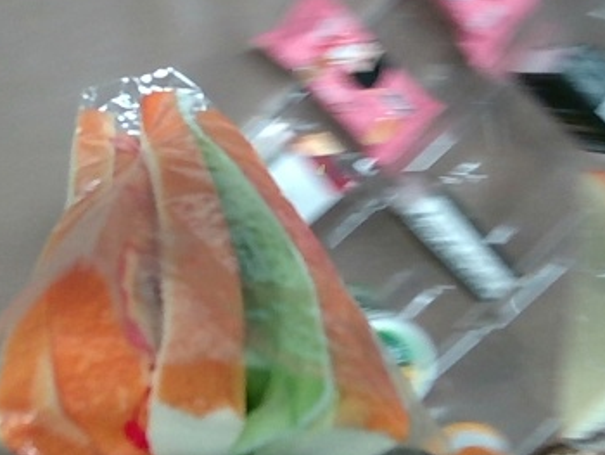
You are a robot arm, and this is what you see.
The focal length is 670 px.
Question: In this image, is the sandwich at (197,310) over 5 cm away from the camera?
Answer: yes

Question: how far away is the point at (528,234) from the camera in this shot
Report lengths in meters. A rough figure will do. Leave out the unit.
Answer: 0.55

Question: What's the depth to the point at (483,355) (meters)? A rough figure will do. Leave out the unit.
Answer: 0.56

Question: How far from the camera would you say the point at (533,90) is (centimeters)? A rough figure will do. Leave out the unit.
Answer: 43

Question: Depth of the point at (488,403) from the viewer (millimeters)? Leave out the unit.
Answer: 568

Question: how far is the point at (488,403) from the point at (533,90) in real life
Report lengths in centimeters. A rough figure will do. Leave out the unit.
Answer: 27

